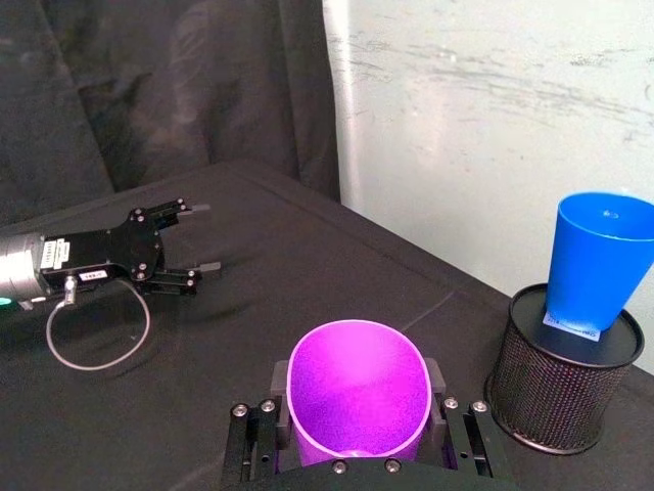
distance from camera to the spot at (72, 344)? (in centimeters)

43.3 cm

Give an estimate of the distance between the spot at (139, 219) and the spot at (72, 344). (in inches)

6.6 in

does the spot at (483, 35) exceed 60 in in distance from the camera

no

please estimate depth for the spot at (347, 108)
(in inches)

40.1 in

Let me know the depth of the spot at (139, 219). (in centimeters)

39.2 cm

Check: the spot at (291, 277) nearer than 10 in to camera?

no

